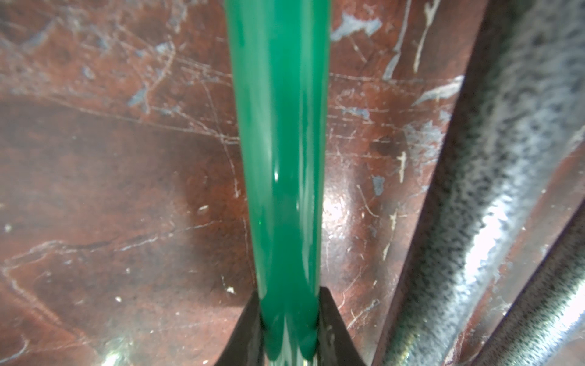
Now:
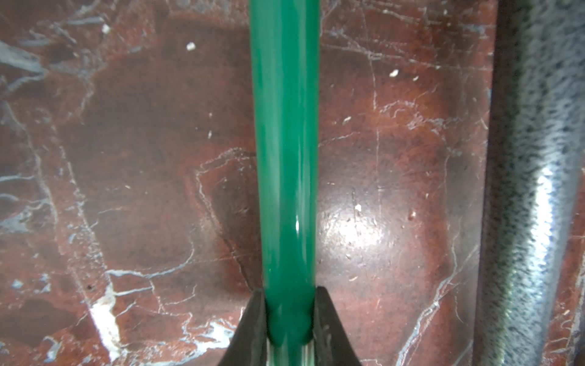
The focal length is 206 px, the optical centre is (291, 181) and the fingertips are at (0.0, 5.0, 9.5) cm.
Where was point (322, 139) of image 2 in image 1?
[175, 229]
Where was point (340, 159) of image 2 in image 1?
[201, 248]
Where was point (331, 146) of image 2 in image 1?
[186, 235]
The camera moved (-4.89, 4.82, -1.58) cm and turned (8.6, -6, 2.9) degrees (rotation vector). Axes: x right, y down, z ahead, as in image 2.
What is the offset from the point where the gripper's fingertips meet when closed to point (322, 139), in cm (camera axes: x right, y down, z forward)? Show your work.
Same point in image 1: (175, 229)
Lens distortion: small
Corrected for the turn = (175, 229) rotated by (-8.6, 6, -2.9) degrees = (200, 265)
Parallax in y = 265 - 139 = 126 px
Pixels from centre = 265 - 181 = 84 px
Depth = (focal length × move down - pixels from centre × move ahead) / parallax = (206 × 4.82 - 84 × (-1.58)) / 126 = (992.92 - (-132.72)) / 126 = 1125.64 / 126 = 8.9 cm
Right of the camera = (x - centre x) × depth / focal length = (322 - 291) × 8.9 / 206 = 1.3 cm
Down from the camera = (y - centre y) × depth / focal length = (139 - 181) × 8.9 / 206 = -1.8 cm
Offset = (right, down, depth) - fingertips = (1.3, -1.8, 8.9) - (0.0, 5.0, 9.5) = (1.3, -6.8, -0.6) cm
Between the fingers? no
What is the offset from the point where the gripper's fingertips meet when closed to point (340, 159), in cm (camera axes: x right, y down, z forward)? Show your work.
Same point in image 1: (201, 248)
Lens distortion: small
Corrected for the turn = (201, 248) rotated by (-8.6, 6, -2.9) degrees = (225, 285)
Parallax in y = 285 - 159 = 126 px
Pixels from centre = 285 - 181 = 104 px
Depth = (focal length × move down - pixels from centre × move ahead) / parallax = (206 × 4.82 - 104 × (-1.58)) / 126 = (992.92 - (-164.32)) / 126 = 1157.24 / 126 = 9.2 cm
Right of the camera = (x - centre x) × depth / focal length = (340 - 291) × 9.2 / 206 = 2.2 cm
Down from the camera = (y - centre y) × depth / focal length = (159 - 181) × 9.2 / 206 = -1.0 cm
Offset = (right, down, depth) - fingertips = (2.2, -1.0, 9.2) - (0.0, 5.0, 9.5) = (2.2, -6.0, -0.3) cm
Between the fingers? no
